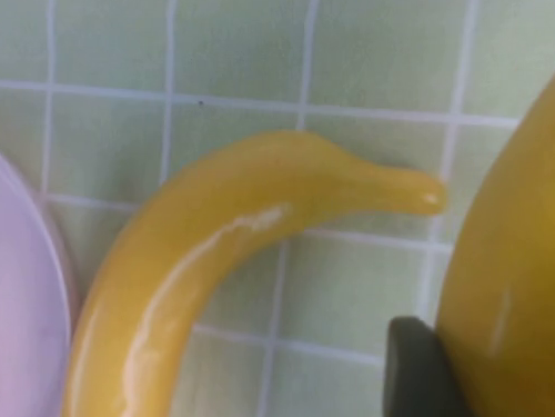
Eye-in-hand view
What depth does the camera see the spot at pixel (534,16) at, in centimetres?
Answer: 20.0 centimetres or so.
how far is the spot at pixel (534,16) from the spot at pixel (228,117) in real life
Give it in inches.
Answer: roughly 3.9 inches
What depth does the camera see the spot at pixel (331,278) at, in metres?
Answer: Maybe 0.222 metres.
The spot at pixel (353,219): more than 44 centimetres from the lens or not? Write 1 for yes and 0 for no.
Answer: 0
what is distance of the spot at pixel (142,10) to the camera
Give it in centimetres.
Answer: Maybe 23.0 centimetres.
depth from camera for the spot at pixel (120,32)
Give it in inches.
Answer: It's roughly 9.1 inches from the lens.
